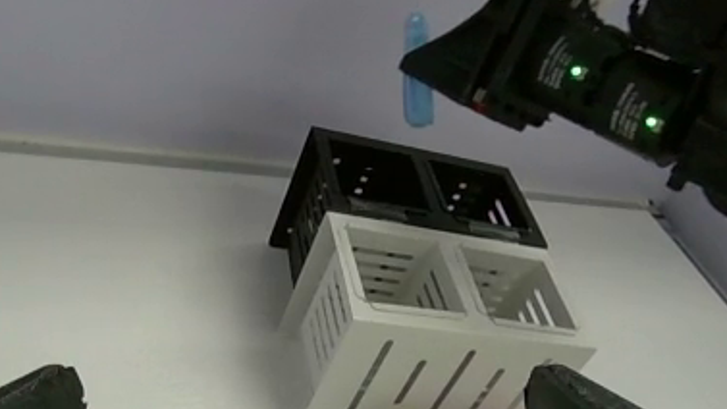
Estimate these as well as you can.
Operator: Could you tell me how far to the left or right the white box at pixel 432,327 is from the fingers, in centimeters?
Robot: Right: 7.2 cm.
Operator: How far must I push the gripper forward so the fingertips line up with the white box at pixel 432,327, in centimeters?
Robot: ~20.8 cm.
